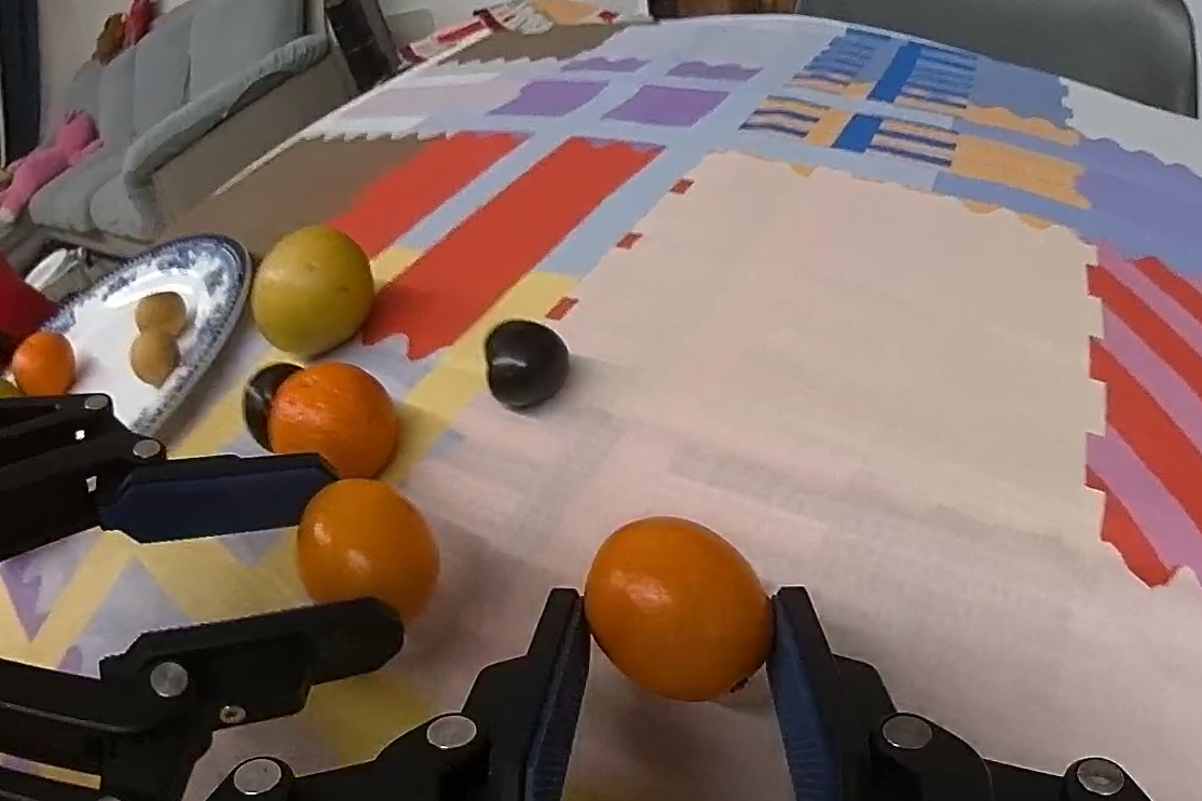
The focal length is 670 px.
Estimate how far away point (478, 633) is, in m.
0.154
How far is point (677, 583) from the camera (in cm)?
10.4
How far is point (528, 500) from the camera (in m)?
0.180
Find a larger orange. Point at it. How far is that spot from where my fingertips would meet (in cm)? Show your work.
Where the fingertips would meet: pixel (683, 613), depth ≈ 12.9 cm
Larger orange: pixel (675, 608), depth ≈ 10.2 cm
Forward = object depth − fingertip depth = 10.2 − 12.9 = -2.7 cm
Right of the fingertips ≈ -0.1 cm
Down from the fingertips ≈ -0.8 cm
Straight-line distance = √(forward² + right² + down²) = √((-2.7)² + (-0.1)² + (-0.8)²) = 2.8 cm
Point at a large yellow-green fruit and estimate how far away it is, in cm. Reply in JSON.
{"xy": [316, 281], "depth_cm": 20.7}
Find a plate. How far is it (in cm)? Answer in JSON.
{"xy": [208, 271], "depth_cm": 27.9}
